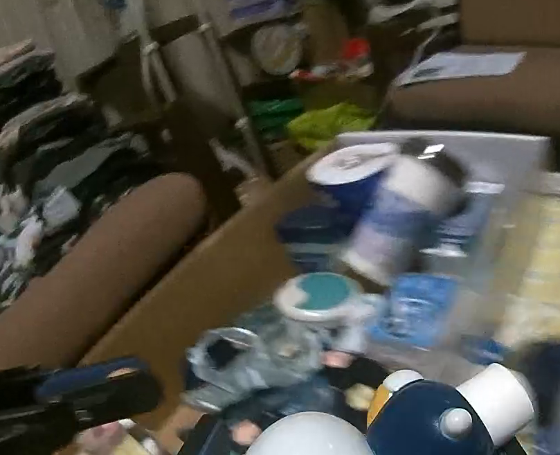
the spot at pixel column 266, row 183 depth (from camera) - 1297 mm
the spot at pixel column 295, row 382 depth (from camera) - 324 mm
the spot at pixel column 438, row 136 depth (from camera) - 426 mm
